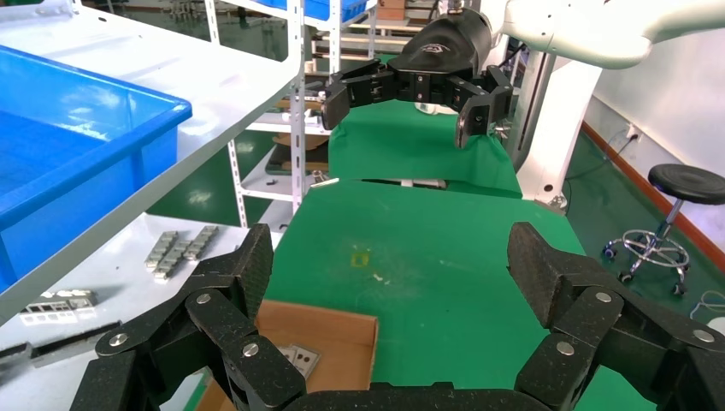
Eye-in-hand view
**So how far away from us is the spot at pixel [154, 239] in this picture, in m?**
0.89 m

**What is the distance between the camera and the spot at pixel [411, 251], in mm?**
712 mm

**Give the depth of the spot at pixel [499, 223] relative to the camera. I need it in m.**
0.81 m

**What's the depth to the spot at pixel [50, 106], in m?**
0.40 m

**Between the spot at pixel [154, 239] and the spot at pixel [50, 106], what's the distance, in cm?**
54 cm

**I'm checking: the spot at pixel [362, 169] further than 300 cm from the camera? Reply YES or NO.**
NO

